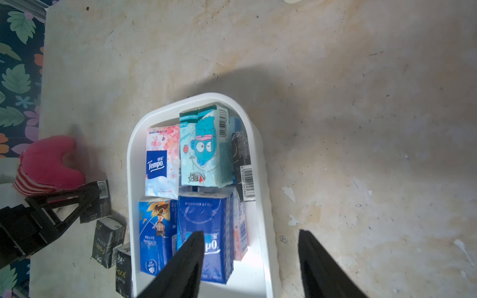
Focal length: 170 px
(1) Along the approach axis only, how far from the fingertips to the blue packet at [158, 213]?
A. 3.6 centimetres
B. 6.5 centimetres
Solution: B. 6.5 centimetres
(2) What's the left-right separation from the fingertips to the blue packet at [158, 213]?
A. 9.2 centimetres to the right
B. 9.2 centimetres to the left
Solution: B. 9.2 centimetres to the left
(3) Lateral offset direction of the black packet at [110, 231] relative to the TCP: left or right?
A. right
B. left
Solution: B. left
(4) How far ahead of the fingertips, along the approach axis, is the black packet at [110, 231]?
A. 12.0 centimetres
B. 33.2 centimetres
C. 19.9 centimetres
D. 55.3 centimetres
Solution: A. 12.0 centimetres
